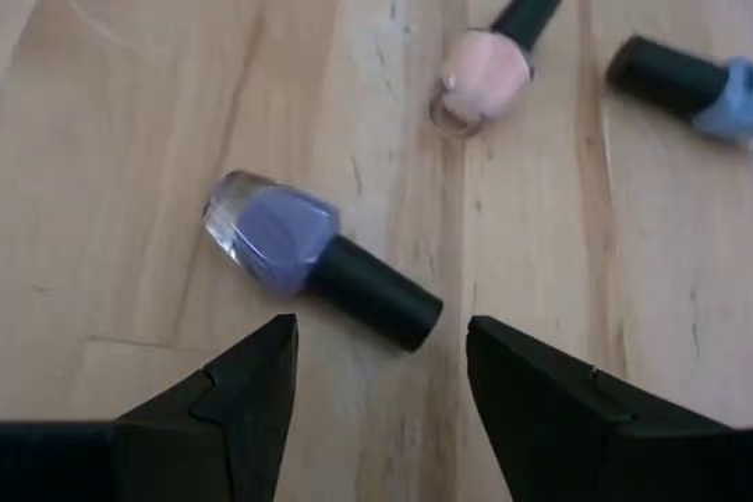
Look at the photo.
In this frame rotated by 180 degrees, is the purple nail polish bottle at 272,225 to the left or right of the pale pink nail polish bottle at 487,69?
Right
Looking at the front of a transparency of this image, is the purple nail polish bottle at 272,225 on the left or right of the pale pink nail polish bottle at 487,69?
Left
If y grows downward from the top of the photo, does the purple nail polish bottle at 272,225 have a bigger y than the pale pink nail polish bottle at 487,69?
Yes
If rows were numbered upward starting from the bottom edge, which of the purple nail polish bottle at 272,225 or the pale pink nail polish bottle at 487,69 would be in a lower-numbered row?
The purple nail polish bottle
